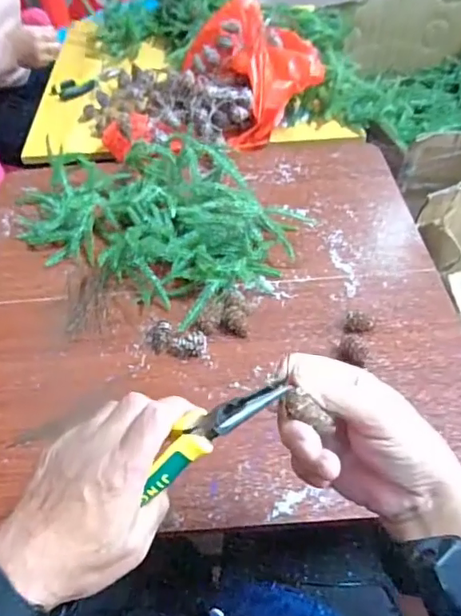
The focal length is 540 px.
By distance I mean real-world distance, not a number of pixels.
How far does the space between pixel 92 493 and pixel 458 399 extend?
0.381 m

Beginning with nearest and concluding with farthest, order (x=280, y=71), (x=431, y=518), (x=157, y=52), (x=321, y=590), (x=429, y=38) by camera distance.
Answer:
1. (x=431, y=518)
2. (x=321, y=590)
3. (x=280, y=71)
4. (x=157, y=52)
5. (x=429, y=38)

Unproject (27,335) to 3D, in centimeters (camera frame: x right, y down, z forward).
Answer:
(-22.8, 3.1, 59.5)

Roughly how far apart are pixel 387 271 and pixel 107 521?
0.461 meters

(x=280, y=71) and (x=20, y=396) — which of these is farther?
(x=280, y=71)

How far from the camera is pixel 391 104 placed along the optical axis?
3.063 feet

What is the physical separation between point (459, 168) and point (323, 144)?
0.260 metres

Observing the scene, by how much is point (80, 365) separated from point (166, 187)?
27.0 centimetres

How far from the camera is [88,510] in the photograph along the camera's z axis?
309 millimetres

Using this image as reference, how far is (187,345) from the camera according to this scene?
0.567 m

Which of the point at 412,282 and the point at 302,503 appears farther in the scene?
the point at 412,282

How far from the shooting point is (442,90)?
1374 millimetres

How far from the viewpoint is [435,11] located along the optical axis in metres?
1.340

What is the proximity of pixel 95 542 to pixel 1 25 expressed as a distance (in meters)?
1.167

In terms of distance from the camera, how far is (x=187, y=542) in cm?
54.4

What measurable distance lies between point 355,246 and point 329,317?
126mm

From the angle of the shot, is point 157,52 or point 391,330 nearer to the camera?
point 391,330

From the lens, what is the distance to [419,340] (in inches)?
22.90

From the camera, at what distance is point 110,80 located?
1.024 m

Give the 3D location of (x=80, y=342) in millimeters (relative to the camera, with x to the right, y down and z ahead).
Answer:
(-167, 38, 591)

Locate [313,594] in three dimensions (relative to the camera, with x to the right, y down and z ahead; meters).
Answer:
(0.079, 0.272, 0.511)

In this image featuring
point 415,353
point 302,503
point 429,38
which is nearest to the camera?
point 302,503

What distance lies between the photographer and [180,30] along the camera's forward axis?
3.696 feet
